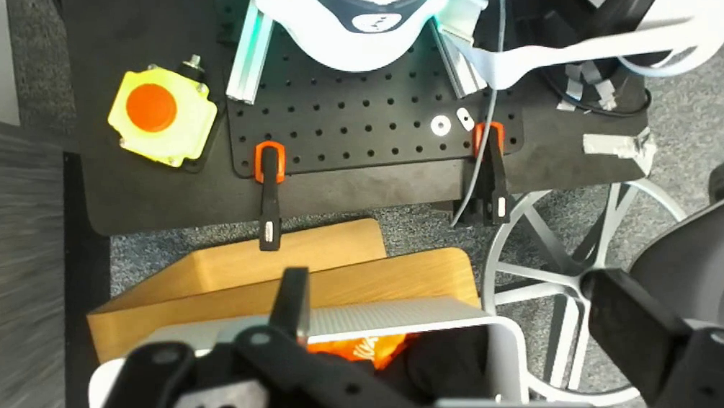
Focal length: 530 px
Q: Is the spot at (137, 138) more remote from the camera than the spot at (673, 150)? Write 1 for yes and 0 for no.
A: 0
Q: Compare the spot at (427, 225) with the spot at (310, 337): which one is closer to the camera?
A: the spot at (310, 337)
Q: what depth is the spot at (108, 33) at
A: 51.9 centimeters
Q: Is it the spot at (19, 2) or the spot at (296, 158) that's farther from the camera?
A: the spot at (19, 2)
